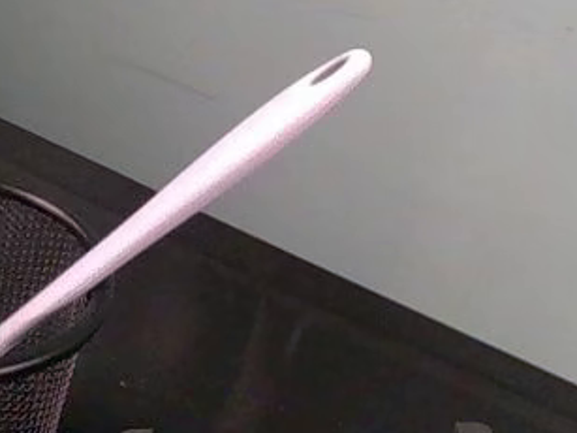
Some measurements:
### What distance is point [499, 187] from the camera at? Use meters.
approx. 0.714 m

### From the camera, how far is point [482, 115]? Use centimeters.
approx. 69.1 cm

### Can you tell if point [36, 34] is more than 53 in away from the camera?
no

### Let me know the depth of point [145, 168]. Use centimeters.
approx. 80.8 cm

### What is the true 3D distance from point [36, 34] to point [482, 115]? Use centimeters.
approx. 47.0 cm

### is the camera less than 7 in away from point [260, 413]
no

